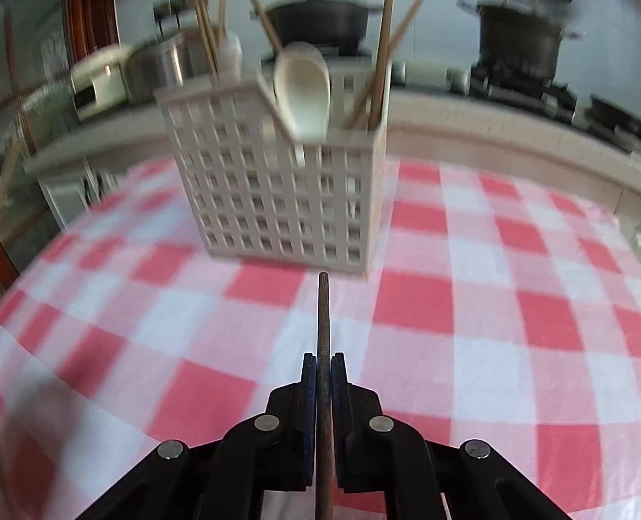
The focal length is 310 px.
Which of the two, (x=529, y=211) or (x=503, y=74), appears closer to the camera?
(x=529, y=211)

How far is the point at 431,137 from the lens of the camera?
1.260ft

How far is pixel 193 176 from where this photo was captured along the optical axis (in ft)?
0.691

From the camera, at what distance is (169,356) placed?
0.607 ft

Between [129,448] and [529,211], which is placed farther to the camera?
[529,211]

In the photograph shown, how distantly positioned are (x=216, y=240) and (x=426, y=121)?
1.004 feet

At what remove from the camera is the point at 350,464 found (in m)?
0.065

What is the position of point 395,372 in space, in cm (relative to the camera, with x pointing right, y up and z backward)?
(4.4, -6.6, -16.9)

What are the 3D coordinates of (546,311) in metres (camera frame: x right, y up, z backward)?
(0.178, -0.036, -0.193)

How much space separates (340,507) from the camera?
11.1 centimetres

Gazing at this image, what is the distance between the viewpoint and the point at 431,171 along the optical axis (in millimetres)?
389

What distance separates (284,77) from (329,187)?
82 millimetres

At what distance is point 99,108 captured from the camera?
70.4 centimetres

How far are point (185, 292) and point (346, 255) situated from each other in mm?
132

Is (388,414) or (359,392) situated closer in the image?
(359,392)

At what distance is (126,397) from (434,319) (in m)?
0.216

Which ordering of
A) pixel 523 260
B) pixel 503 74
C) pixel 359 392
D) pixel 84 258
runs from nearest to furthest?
pixel 359 392 < pixel 523 260 < pixel 84 258 < pixel 503 74

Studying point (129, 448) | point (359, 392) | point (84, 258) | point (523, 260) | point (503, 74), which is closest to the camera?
point (359, 392)

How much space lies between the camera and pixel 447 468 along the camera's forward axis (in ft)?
0.211

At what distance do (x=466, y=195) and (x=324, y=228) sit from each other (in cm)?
21.9

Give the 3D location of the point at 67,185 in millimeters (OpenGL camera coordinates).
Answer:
(-746, 245, -665)

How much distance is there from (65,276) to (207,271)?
202 millimetres

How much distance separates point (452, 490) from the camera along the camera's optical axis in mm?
60
